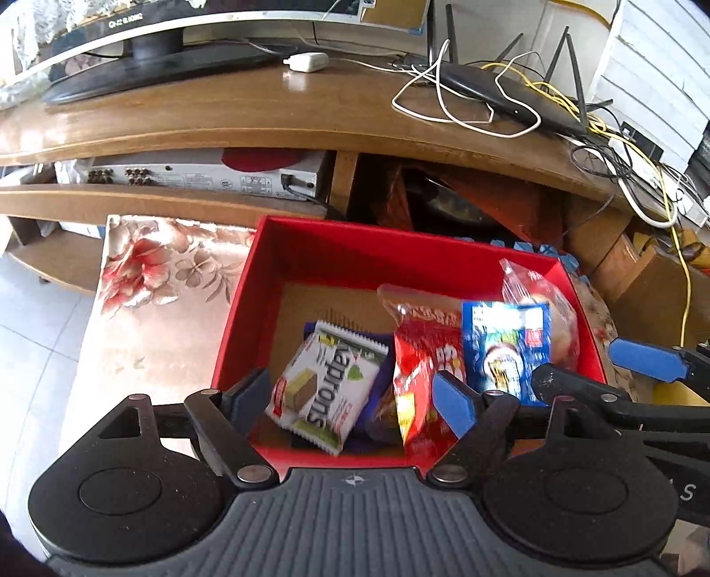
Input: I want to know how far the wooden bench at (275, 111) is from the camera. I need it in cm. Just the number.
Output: 26.3
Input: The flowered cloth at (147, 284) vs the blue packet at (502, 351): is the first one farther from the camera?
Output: yes
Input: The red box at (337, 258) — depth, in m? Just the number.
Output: 0.286
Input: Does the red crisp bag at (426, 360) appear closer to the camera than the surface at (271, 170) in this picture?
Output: yes
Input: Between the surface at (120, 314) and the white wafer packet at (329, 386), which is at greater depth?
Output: surface at (120, 314)
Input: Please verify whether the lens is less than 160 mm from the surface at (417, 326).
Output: no
